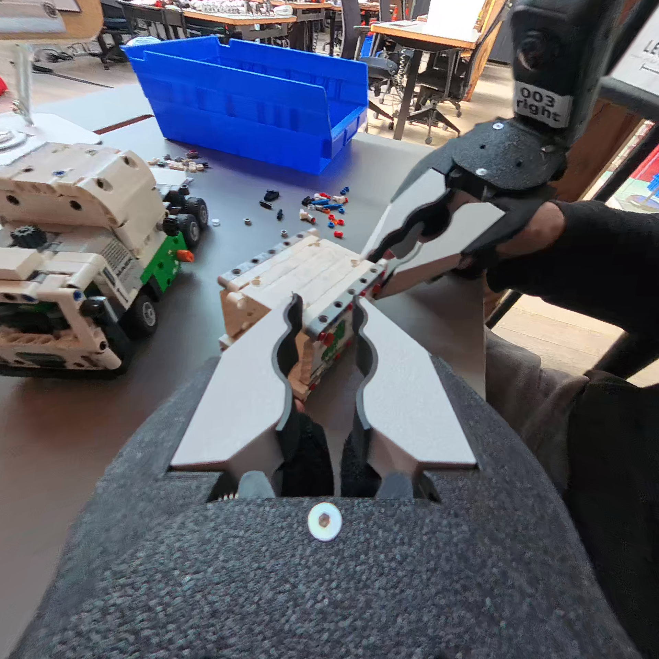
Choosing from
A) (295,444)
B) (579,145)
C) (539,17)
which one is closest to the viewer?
(295,444)

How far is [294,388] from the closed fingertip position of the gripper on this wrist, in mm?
60

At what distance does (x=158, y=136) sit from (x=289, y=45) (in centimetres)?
435.6

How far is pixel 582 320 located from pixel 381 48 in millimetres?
2985

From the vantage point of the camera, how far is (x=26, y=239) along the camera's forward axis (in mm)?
143

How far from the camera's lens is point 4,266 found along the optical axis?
130 mm

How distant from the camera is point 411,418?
7.4cm

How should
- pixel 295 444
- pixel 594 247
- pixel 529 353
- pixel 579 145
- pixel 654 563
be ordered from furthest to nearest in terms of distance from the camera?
pixel 579 145, pixel 529 353, pixel 594 247, pixel 654 563, pixel 295 444

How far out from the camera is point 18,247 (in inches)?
5.81

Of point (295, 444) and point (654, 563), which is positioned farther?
point (654, 563)

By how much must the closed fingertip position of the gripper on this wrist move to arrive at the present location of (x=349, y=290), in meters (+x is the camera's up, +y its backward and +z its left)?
(0.010, -0.018, -0.012)

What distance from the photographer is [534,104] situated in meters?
0.177

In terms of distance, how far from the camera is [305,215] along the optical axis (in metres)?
0.322

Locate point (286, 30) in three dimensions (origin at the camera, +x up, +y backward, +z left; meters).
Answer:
(3.181, -2.940, 0.454)

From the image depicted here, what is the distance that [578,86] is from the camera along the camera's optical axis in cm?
15.0

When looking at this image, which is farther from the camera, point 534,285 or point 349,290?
point 534,285

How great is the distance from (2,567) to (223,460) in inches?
6.20

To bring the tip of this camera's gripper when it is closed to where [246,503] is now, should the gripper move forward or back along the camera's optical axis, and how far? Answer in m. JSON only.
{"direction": "back", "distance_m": 0.101}

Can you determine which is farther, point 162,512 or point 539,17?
point 539,17

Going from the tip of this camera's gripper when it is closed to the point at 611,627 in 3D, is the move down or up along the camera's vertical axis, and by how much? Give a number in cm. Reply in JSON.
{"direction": "down", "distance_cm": 5.9}

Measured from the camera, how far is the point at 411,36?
1977 millimetres

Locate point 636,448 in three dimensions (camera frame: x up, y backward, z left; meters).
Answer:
(-0.095, -0.222, -0.247)

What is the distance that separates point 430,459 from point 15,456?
8.58 inches

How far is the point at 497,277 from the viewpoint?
11.95 inches

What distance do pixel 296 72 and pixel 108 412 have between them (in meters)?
0.587

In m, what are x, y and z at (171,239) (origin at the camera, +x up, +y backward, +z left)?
(0.073, -0.224, 0.128)
